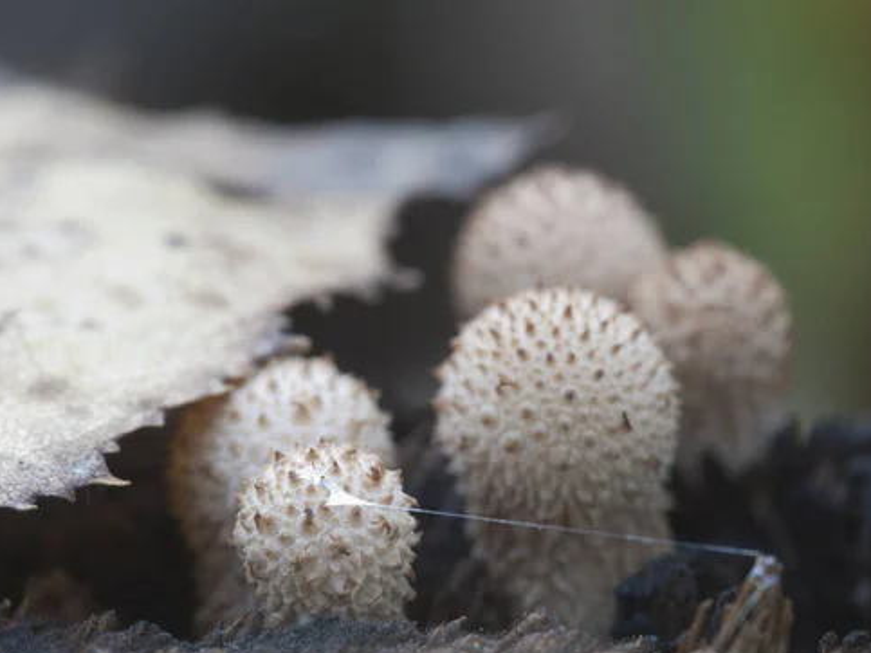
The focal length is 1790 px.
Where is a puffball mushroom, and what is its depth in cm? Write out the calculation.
Position in the image: (561, 444)
Endpoints: (543, 289), (576, 625)
Apparent size = sqrt((576 - 543)^2 + (625 - 289)^2) = 338 px
True size: about 2.9 cm
Distance = focal length * true size / apparent size = 1790 * 2.9 / 338 = 15.4 cm
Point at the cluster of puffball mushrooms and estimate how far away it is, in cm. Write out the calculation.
Position in the image: (509, 421)
Endpoints: (195, 561), (779, 285)
Apparent size = sqrt((779 - 195)^2 + (561 - 285)^2) = 646 px
True size: about 5.6 cm
Distance = focal length * true size / apparent size = 1790 * 5.6 / 646 = 15.5 cm
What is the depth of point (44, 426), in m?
0.145
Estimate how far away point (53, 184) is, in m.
0.187
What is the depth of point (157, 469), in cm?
16.2
